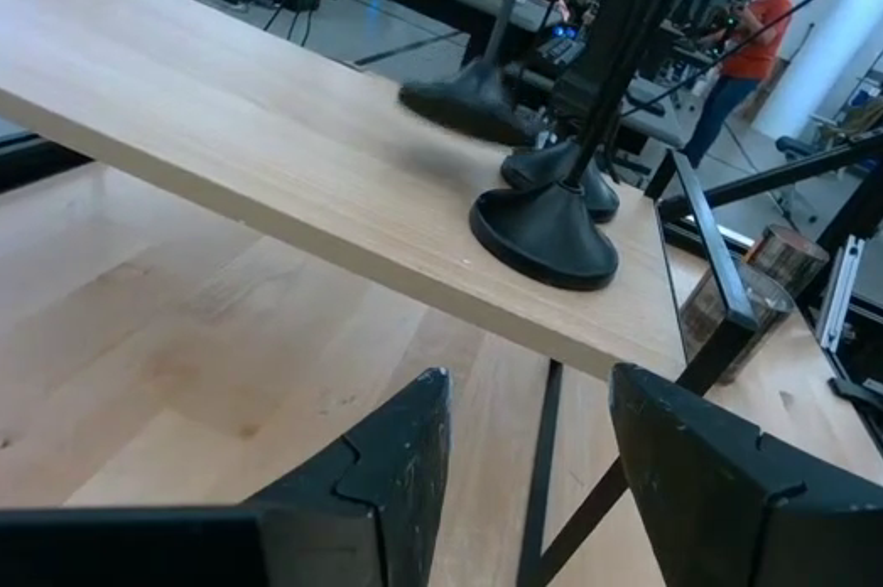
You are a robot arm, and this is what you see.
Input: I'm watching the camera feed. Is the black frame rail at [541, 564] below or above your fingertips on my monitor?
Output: Below
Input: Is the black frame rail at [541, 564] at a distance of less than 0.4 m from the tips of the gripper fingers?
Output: Yep
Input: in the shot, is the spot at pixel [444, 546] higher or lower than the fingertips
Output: Lower
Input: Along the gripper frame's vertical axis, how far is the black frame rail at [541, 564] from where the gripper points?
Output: 0.155 m down
